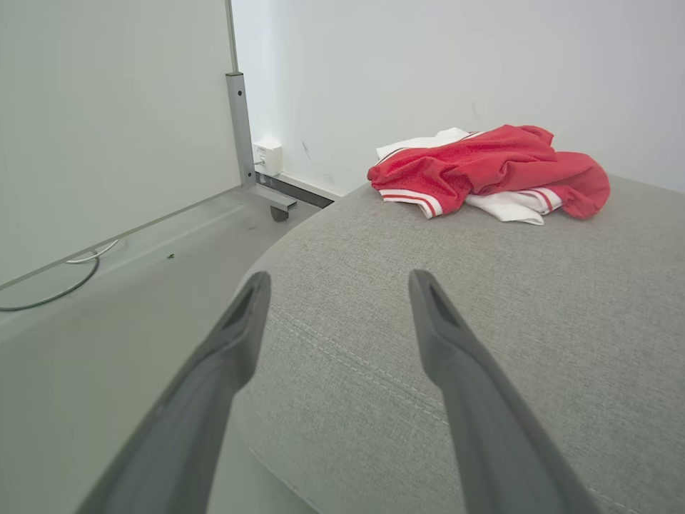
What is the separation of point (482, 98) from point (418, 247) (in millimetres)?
535

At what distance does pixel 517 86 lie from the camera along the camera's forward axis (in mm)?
662

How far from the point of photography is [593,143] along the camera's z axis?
0.632m

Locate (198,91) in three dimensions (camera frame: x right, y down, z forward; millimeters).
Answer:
(-331, -380, 791)

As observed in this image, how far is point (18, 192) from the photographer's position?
0.584 meters

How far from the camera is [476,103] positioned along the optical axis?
0.716 metres

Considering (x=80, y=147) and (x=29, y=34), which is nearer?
(x=29, y=34)

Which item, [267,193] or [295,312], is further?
[267,193]

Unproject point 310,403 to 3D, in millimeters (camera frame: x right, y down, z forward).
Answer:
(-24, 109, 252)

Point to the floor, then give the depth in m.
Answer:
(93, 343), 0.600 m

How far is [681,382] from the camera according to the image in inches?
8.32

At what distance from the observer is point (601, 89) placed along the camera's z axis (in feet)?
1.947

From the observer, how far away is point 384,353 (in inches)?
9.63

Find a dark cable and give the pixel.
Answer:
(75, 288)

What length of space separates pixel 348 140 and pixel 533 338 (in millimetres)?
784

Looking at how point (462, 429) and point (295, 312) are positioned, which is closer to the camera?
point (462, 429)

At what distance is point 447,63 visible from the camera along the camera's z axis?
0.714 meters

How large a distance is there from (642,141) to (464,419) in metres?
0.751

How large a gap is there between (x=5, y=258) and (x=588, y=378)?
0.867 metres
